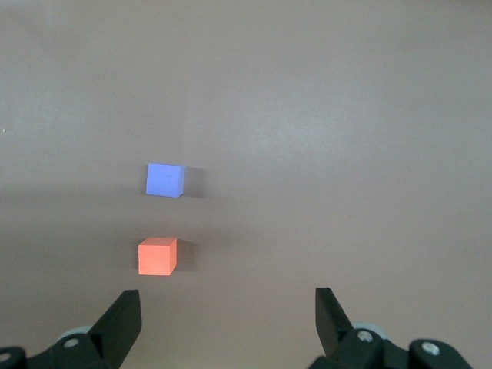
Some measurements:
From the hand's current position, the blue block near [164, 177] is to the left.
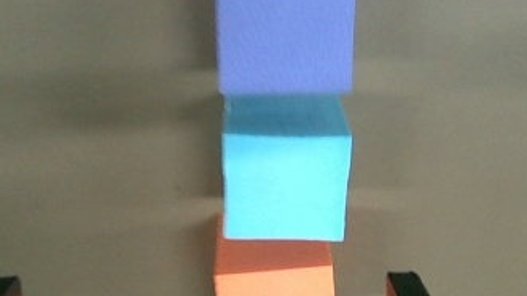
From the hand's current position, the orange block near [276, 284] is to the right.
